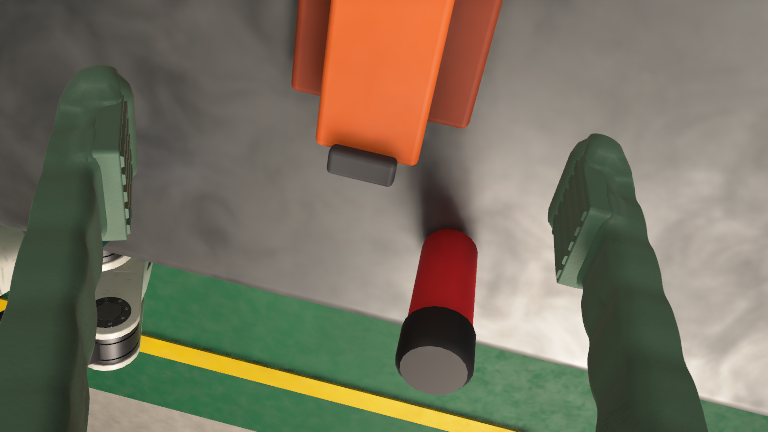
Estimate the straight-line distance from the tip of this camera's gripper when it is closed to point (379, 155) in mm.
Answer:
128

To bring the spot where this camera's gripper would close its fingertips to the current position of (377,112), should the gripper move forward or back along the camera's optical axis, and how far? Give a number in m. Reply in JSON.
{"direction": "forward", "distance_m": 0.119}

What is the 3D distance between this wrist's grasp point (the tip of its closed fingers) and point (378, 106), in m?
0.122

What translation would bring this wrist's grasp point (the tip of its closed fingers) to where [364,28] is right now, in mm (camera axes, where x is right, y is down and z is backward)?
(-1, -67, -98)

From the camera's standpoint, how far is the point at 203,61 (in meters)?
0.336

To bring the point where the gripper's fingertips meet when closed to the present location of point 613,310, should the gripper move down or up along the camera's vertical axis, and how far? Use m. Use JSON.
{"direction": "down", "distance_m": 0.039}

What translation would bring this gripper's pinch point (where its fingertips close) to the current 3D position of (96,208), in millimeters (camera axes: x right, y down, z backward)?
(-51, 18, 55)

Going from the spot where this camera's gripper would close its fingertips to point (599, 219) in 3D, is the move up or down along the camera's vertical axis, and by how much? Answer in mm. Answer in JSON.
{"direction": "down", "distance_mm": 21}

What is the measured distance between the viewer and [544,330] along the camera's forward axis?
1.303 feet

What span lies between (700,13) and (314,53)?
0.621 feet

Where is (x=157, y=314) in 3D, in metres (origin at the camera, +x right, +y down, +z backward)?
(-0.637, 0.277, -1.652)

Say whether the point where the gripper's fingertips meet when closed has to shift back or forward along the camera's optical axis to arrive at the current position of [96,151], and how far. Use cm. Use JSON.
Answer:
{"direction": "back", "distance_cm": 4.7}

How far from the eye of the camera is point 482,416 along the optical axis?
5.387 feet

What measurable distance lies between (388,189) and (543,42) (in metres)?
0.123

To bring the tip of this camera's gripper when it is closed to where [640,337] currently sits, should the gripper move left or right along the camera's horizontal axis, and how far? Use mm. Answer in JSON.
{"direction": "right", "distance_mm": 56}

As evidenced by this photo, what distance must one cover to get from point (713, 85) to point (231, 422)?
1.838 metres

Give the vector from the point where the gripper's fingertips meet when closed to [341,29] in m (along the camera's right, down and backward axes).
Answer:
(-0.012, -0.068, -0.100)

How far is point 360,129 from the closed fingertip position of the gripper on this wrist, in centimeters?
12.8

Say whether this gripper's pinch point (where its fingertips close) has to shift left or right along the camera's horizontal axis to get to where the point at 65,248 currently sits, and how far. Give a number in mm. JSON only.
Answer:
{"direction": "left", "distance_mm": 48}

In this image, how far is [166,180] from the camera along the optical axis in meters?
0.385
